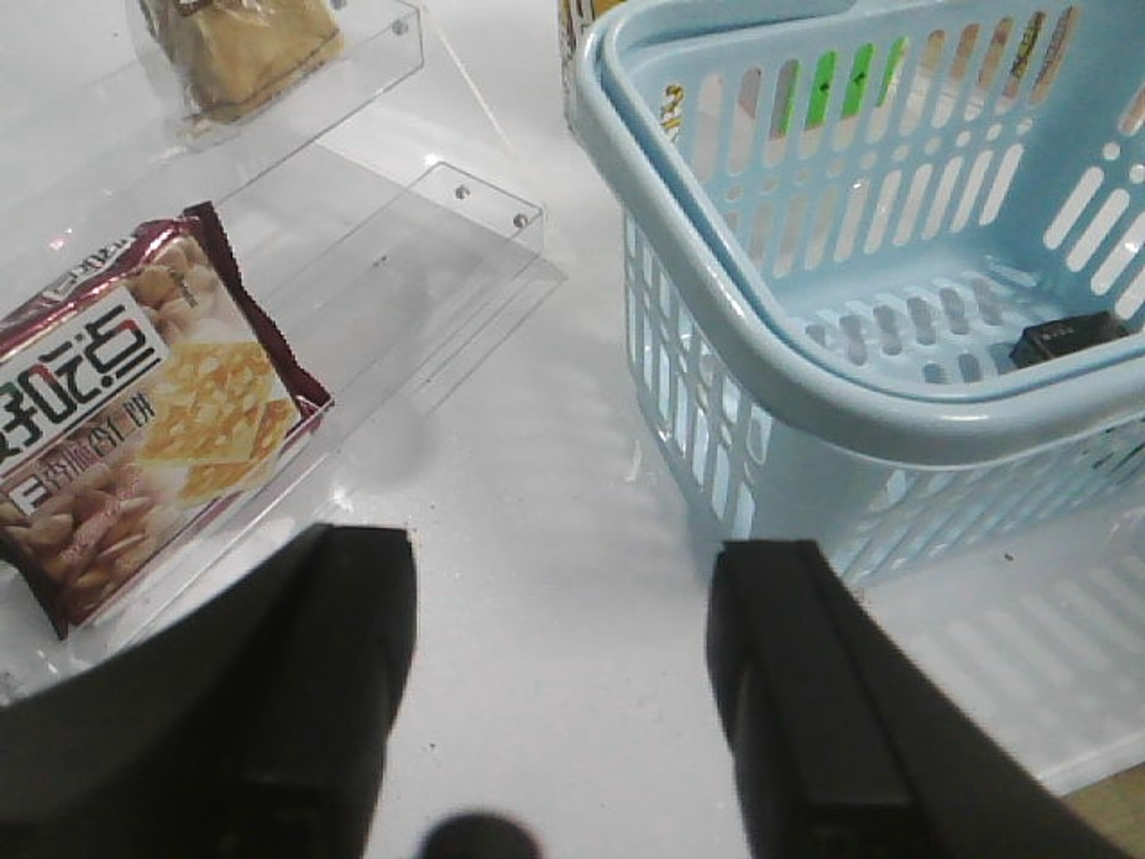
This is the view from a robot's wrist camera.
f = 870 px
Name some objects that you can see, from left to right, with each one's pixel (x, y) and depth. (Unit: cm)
brown snack package: [144, 391]; 34.9 cm
brown snack package: [233, 58]; 40.6 cm
black plastic object: [258, 723]; 8.1 cm
black plastic object: [841, 748]; 7.6 cm
light blue plastic basket: [886, 258]; 50.2 cm
black plastic object: [1054, 339]; 45.3 cm

